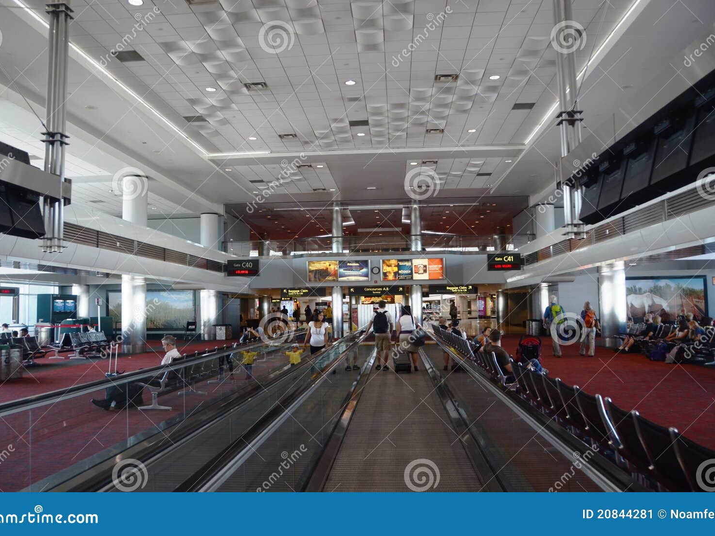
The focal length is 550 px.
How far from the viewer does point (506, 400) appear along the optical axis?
3.84 meters

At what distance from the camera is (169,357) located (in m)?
9.06

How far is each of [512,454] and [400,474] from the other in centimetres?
154

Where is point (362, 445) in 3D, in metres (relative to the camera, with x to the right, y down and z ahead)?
(0.06, 2.09, 6.43)

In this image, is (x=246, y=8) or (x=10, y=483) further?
(x=246, y=8)

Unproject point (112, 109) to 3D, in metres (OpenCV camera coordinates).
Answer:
(-5.82, -3.77, 12.91)

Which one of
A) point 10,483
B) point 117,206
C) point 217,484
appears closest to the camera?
point 217,484

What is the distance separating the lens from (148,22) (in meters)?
9.62

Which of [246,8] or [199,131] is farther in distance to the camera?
[199,131]

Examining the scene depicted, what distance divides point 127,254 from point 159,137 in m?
3.96

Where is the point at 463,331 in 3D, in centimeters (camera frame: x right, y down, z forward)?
(317, 191, 1644)

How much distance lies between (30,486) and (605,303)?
1843 cm

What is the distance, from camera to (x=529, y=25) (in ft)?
33.0

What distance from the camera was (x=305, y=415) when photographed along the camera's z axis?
4857 mm

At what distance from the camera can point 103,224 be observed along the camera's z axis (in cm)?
1546

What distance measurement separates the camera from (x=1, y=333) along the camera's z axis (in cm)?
2014

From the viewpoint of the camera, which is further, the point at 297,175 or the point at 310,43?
the point at 297,175

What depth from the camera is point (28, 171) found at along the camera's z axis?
20.1 ft

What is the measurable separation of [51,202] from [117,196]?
17310 millimetres

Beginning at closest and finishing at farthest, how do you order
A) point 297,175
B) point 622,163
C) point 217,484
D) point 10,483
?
point 217,484, point 10,483, point 622,163, point 297,175

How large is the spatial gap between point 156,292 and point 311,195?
35.2 feet

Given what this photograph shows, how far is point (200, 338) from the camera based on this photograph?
26.5 m

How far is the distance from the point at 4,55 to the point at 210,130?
5.97 m
